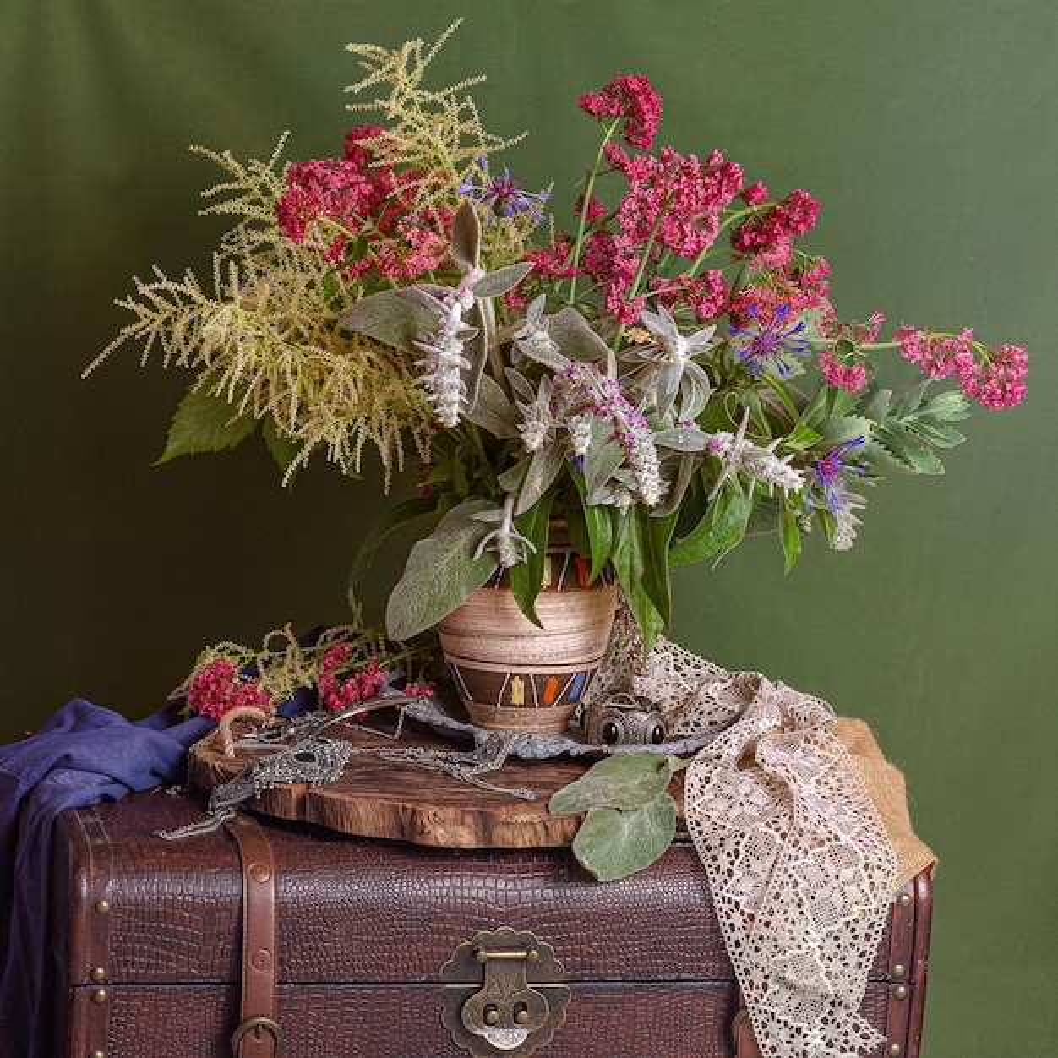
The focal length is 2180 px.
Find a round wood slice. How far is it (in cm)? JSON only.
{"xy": [414, 795], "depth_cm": 122.2}
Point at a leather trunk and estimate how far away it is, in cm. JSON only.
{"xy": [401, 947], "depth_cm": 119.7}
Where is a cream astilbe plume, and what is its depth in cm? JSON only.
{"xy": [278, 337], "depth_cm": 128.0}
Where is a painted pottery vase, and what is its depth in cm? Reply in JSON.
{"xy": [528, 651], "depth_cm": 130.7}
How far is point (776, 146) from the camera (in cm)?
164.4
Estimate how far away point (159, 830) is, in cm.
121.4
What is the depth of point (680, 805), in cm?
123.6
